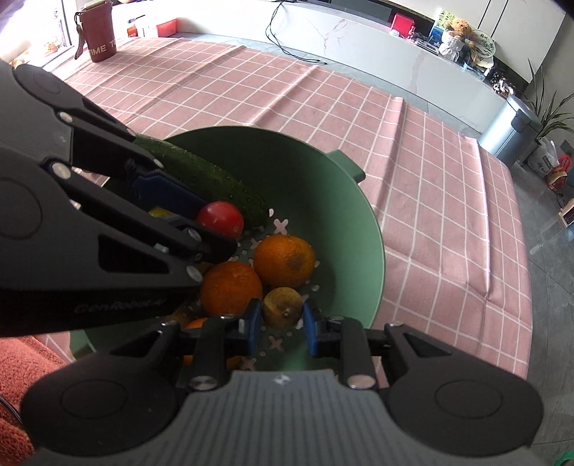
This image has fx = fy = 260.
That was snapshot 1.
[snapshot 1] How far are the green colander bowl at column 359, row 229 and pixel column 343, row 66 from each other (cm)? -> Roughly 156.4 cm
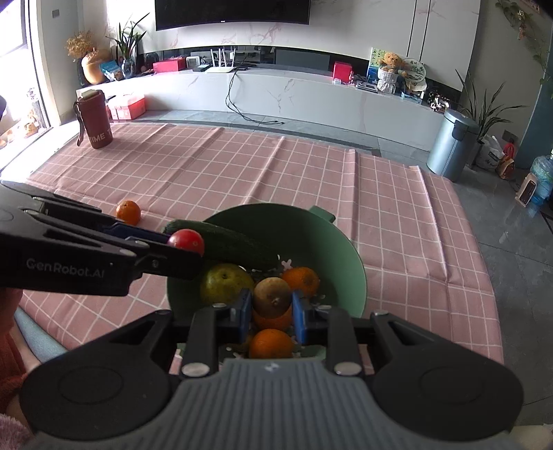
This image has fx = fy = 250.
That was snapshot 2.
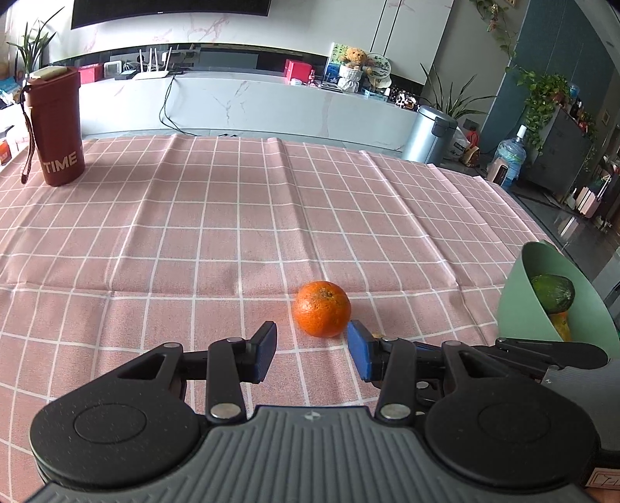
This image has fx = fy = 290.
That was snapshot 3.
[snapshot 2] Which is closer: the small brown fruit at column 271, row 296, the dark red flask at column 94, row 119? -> The small brown fruit
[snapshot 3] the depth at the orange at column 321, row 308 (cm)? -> Roughly 20.1 cm
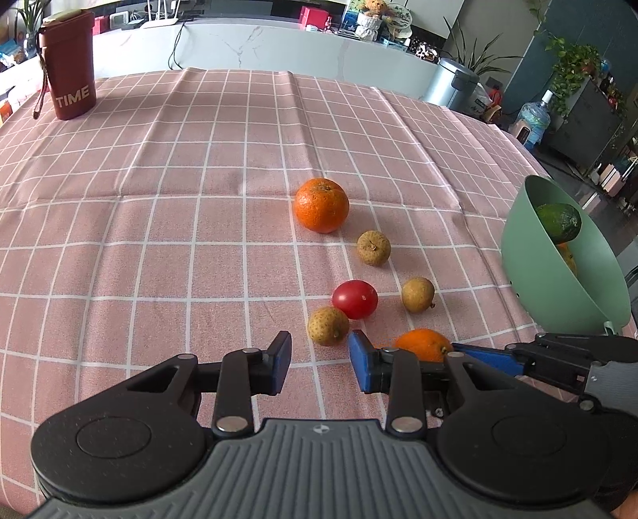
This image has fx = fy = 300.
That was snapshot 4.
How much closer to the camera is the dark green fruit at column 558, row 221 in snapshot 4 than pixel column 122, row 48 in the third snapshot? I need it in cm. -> 92.4 cm
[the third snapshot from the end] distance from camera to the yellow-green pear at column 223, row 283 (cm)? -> Roughly 24.6 cm
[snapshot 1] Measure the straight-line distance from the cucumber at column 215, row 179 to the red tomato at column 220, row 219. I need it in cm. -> Roughly 4.9 cm
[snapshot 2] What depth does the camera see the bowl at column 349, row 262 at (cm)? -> Roughly 26.9 cm
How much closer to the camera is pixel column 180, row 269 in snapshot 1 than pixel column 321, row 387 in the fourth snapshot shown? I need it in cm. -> 8.8 cm
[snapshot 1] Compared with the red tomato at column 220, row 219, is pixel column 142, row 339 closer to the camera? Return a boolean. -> True
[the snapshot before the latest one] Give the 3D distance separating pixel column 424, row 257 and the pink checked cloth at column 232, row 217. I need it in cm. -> Roughly 22.5 cm
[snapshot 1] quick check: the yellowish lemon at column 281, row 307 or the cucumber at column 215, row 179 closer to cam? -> The yellowish lemon
